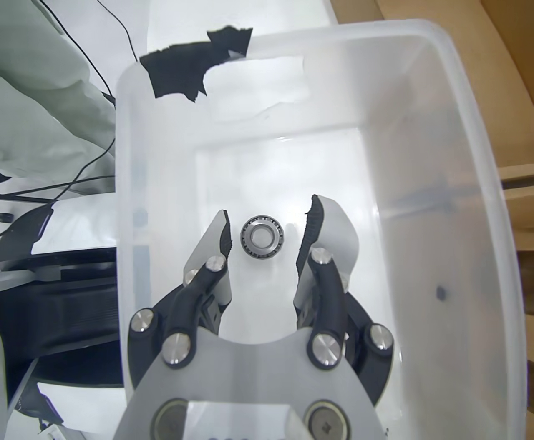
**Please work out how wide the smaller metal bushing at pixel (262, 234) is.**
0.037 meters.

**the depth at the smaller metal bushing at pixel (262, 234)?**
0.175 meters.

